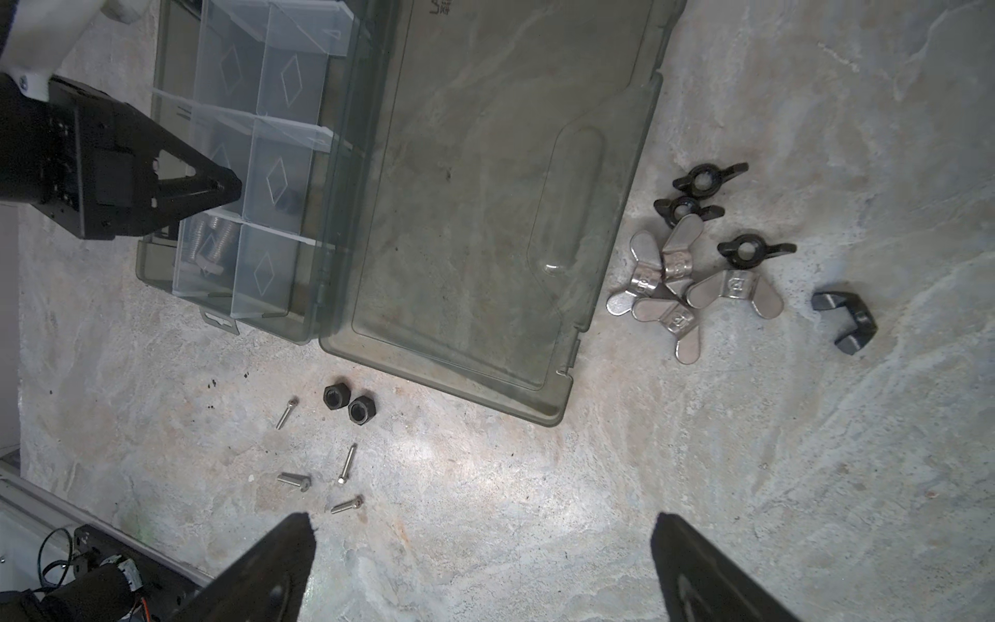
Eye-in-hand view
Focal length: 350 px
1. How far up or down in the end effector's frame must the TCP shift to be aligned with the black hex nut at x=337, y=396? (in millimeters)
Down by 109 mm
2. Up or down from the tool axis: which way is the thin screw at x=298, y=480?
Down
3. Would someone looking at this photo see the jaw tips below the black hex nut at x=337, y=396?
Yep
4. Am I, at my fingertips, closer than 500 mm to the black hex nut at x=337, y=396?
Yep
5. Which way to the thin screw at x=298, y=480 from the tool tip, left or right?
Left
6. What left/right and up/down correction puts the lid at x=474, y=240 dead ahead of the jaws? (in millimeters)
Left by 1 mm and up by 23 mm
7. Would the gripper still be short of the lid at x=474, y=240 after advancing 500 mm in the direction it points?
Nope
